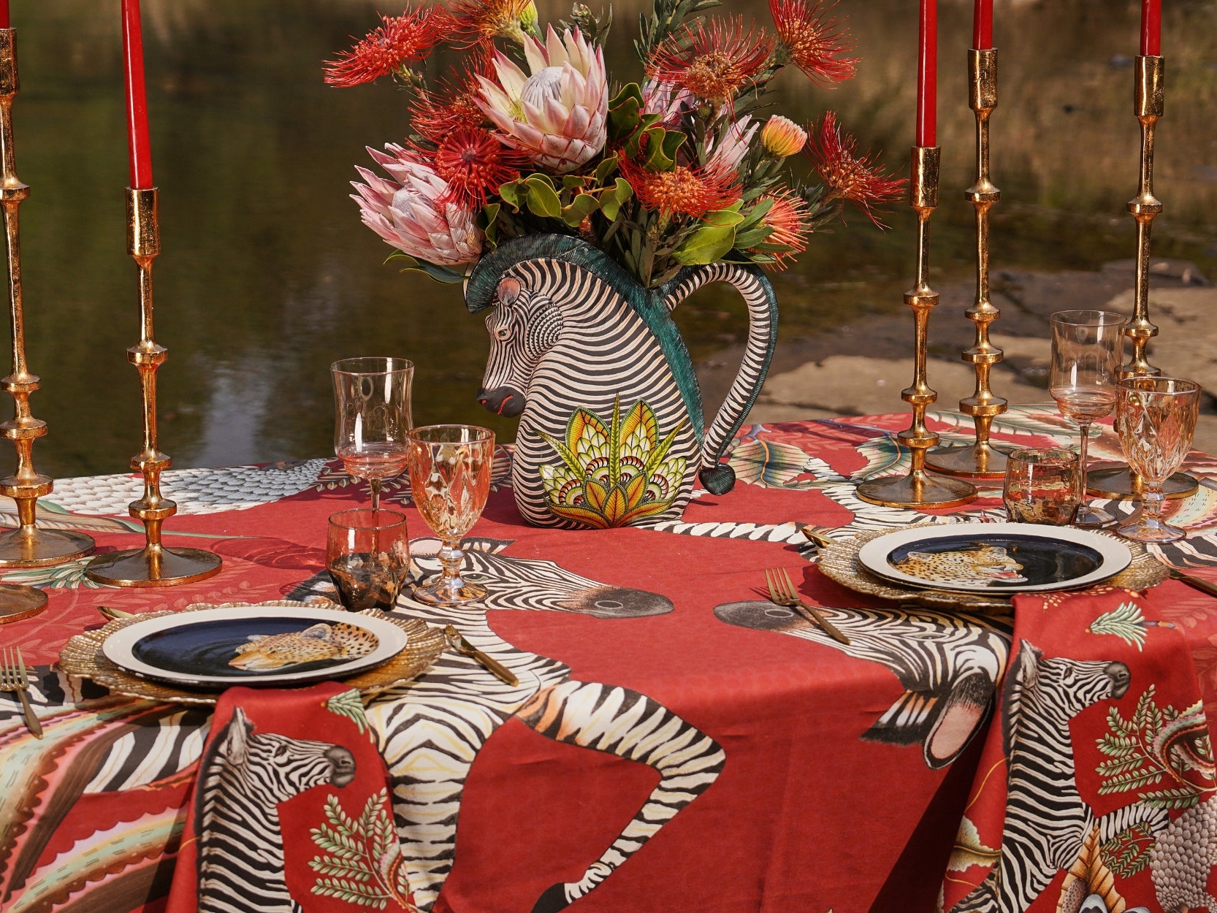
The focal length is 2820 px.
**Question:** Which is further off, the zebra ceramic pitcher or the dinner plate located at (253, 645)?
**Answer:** zebra ceramic pitcher

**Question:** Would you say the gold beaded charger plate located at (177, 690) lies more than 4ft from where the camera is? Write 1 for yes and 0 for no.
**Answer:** 1

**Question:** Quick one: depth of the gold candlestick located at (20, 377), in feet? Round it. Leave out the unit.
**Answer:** 9

